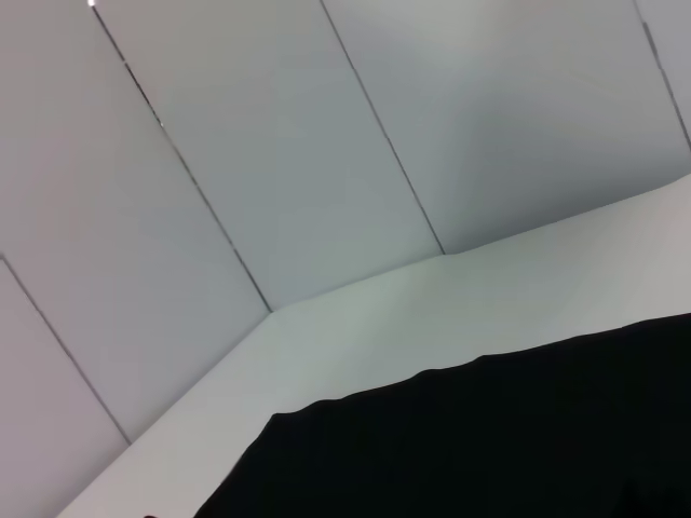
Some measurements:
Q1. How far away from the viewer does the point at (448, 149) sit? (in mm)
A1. 974 millimeters.

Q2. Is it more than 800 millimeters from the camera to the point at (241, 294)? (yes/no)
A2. Yes.

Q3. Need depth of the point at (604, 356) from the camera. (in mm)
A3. 563 millimeters.

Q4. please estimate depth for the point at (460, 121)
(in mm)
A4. 948 millimeters.

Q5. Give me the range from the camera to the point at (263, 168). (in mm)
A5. 1110 millimeters.

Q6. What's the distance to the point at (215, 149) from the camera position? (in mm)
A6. 1127 millimeters.

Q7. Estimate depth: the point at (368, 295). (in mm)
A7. 1066 millimeters.

